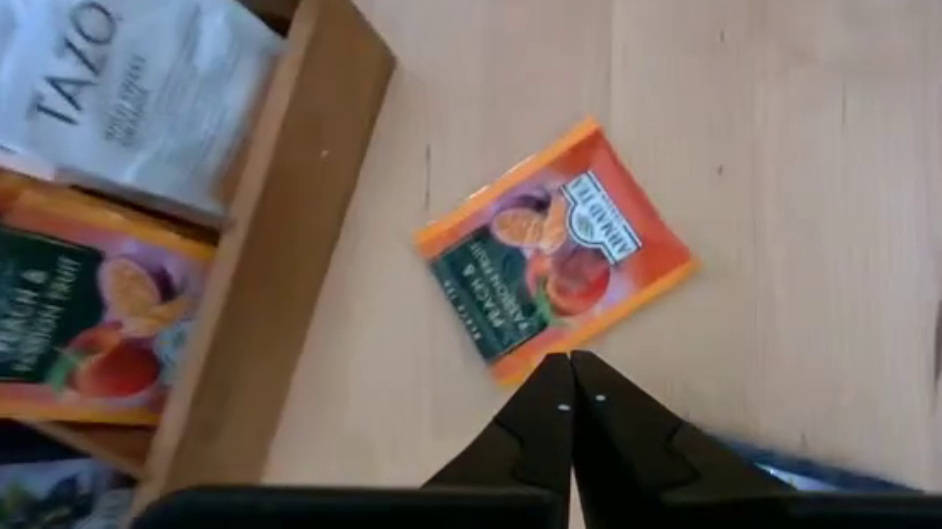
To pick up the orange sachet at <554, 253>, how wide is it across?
~7.4 centimetres.
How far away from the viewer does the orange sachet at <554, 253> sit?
~18.4 centimetres.
